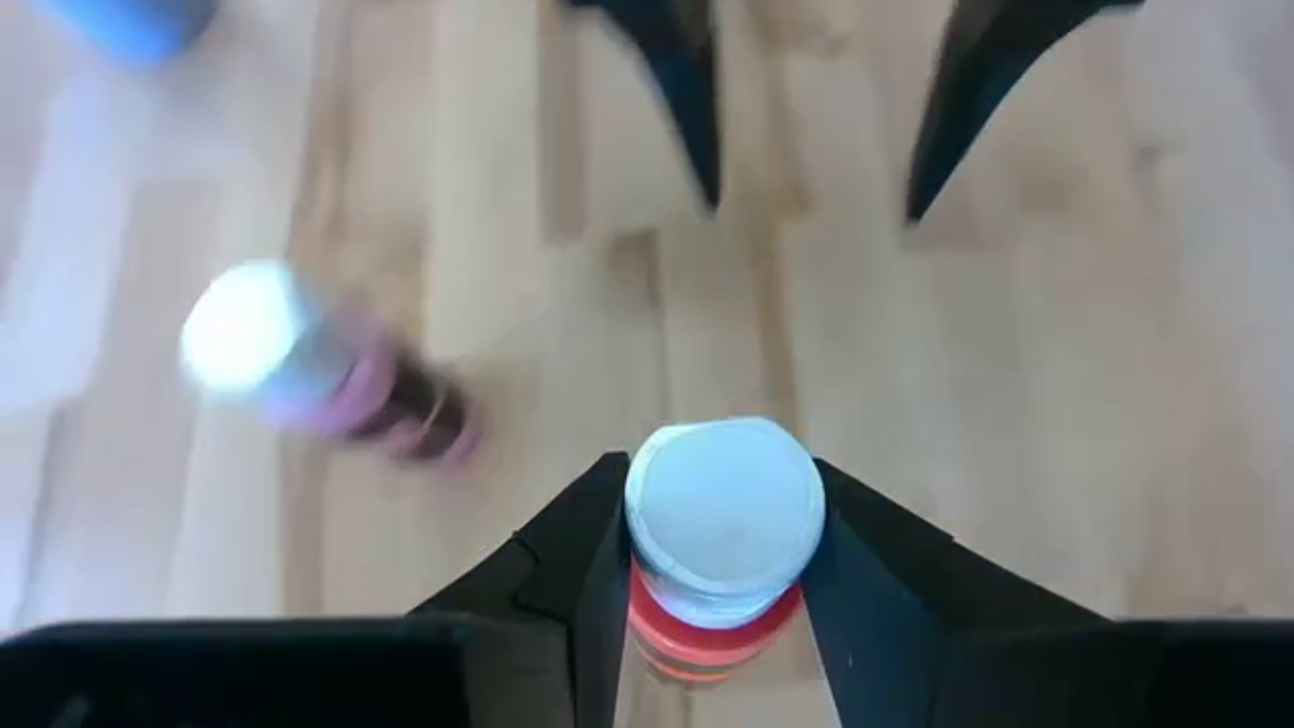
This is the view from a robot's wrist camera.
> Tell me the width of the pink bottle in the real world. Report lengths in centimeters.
It's about 3.0 cm across.
